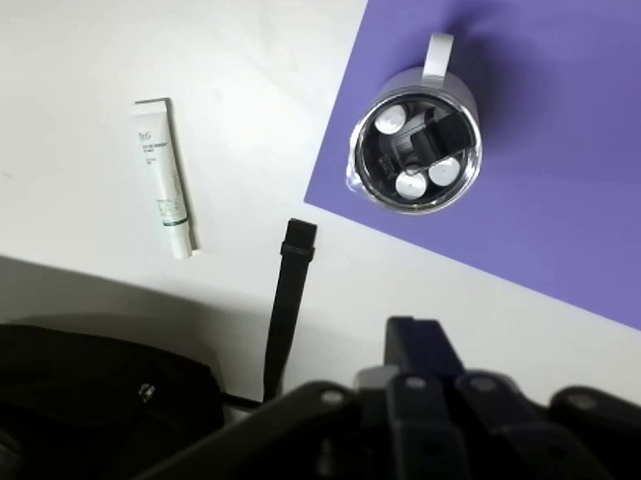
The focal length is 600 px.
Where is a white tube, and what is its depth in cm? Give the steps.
Position in the image: (161, 173)
Edge pixels: (150, 100), (179, 258)
Size in the image = √((179 − 150)² + (258 − 100)²) = 161 px
True size ≈ 14.4 cm
Depth = focal length × true size ÷ size in the image = 600 × 14.4 ÷ 161 = 53.7 cm
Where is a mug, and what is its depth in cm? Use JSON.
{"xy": [417, 154], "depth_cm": 39.9}
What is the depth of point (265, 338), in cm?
61.5
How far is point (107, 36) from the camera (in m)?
0.50
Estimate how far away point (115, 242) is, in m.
0.60
